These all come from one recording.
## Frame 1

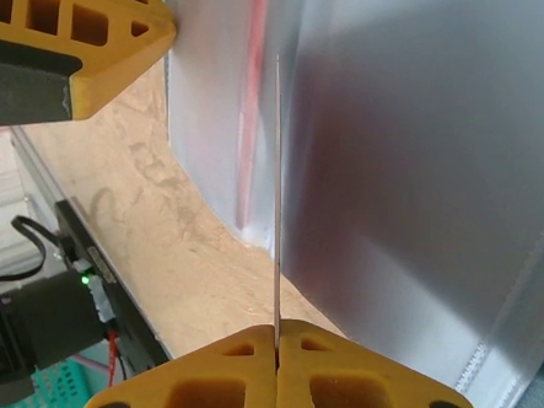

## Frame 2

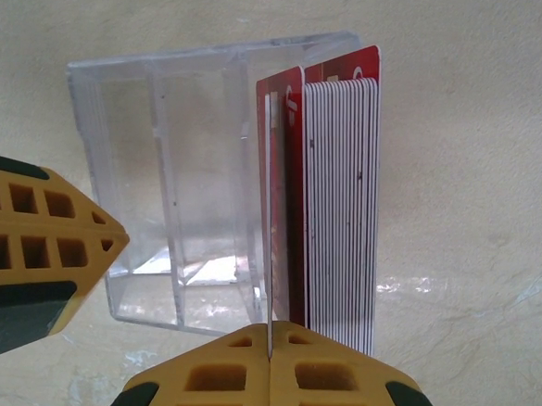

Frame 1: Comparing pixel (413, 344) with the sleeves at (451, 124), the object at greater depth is pixel (413, 344).
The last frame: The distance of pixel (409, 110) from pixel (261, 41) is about 72 millimetres.
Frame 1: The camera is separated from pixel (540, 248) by 86 millimetres.
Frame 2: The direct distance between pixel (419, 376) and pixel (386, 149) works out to 124 millimetres.
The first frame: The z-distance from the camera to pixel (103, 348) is 435 millimetres.
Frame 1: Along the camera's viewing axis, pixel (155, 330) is 330 millimetres out.
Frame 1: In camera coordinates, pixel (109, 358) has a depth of 424 millimetres.
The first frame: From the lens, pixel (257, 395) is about 68 millimetres away.
